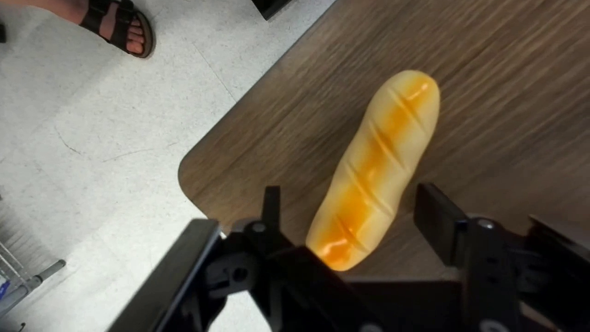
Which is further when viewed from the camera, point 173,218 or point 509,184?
point 173,218

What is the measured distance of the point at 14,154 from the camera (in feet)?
3.231

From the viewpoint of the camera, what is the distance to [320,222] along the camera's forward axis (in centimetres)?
16.7

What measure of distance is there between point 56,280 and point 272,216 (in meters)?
1.261

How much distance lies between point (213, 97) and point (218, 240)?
776 millimetres

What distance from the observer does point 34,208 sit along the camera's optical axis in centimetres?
101.9

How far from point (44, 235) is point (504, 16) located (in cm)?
127.3

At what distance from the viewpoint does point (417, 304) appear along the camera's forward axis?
0.088m

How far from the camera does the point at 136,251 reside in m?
0.995

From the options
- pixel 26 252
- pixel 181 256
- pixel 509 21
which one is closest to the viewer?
pixel 181 256

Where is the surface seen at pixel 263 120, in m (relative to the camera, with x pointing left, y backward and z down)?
(0.017, -0.175, -0.024)

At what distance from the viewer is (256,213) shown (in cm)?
18.9

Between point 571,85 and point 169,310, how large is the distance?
0.602ft

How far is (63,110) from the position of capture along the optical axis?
36.24 inches

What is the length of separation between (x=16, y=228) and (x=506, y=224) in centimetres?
131.5

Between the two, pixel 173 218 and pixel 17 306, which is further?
pixel 17 306

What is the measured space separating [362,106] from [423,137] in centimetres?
3.6

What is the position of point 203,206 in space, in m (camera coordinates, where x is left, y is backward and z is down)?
(0.053, -0.192, 0.023)

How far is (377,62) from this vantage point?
16.0 cm

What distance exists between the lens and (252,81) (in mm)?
818

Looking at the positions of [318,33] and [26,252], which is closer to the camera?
[318,33]

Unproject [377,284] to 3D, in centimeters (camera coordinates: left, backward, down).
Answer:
(-2.3, -9.5, 3.3)

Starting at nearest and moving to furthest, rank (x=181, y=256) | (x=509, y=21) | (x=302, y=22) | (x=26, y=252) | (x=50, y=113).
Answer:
(x=181, y=256), (x=509, y=21), (x=302, y=22), (x=50, y=113), (x=26, y=252)
